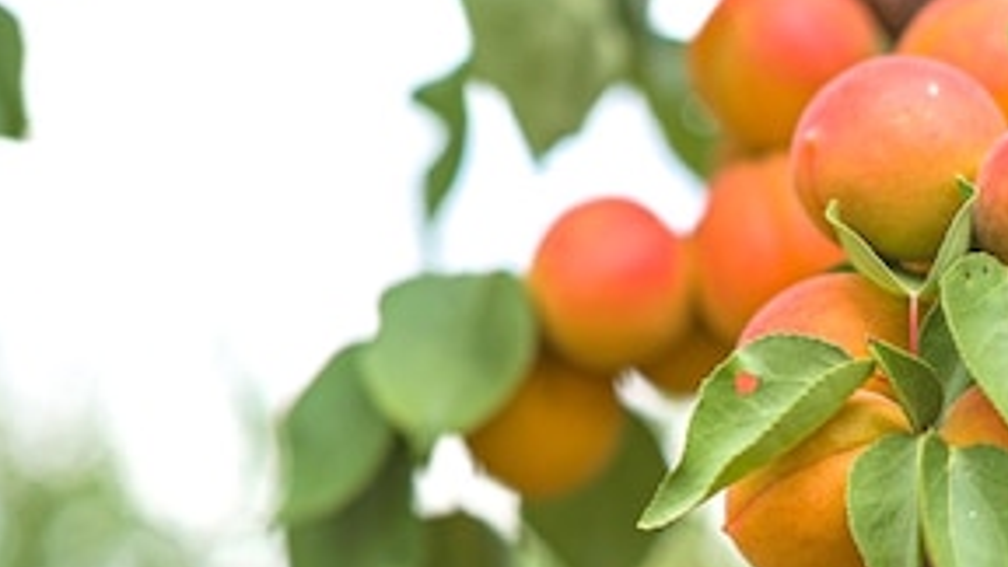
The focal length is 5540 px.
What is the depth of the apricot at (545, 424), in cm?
132.9
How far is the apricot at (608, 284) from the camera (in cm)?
129.0
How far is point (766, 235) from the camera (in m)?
1.243
